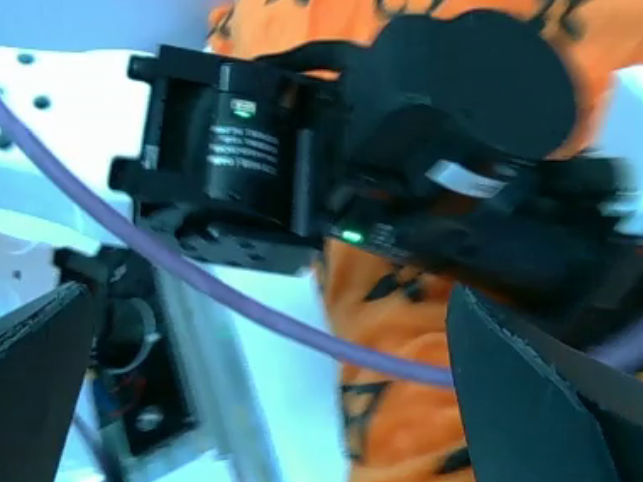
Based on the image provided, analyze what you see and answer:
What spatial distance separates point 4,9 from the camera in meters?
0.623

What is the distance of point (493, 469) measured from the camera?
0.119 metres

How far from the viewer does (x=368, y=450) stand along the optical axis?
0.375 meters

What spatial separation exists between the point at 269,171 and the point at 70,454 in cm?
43.2

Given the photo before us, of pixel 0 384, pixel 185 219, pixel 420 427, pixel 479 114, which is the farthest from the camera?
pixel 420 427

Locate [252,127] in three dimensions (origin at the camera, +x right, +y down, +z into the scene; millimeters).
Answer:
(-26, -43, 248)

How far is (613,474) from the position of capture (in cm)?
7.5

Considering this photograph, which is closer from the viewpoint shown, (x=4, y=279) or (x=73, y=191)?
(x=73, y=191)

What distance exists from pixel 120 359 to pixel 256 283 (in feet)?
0.452

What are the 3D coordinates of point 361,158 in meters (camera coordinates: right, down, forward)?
(0.014, -0.029, 0.227)

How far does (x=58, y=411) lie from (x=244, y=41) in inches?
19.88

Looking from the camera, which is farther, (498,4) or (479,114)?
(498,4)

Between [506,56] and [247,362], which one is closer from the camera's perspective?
[506,56]

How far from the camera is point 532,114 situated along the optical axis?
0.205m

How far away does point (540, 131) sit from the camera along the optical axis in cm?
20.4

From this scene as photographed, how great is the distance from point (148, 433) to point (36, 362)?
46.8cm

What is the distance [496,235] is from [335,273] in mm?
168

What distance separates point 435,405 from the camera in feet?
1.164

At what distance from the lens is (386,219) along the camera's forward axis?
0.262 m

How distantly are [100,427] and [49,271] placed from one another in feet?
0.566

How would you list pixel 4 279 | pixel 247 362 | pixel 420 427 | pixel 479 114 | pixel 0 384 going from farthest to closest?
pixel 247 362 → pixel 4 279 → pixel 420 427 → pixel 479 114 → pixel 0 384

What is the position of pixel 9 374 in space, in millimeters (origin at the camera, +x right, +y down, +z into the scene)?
(-50, 21, 104)

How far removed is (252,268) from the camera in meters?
0.278
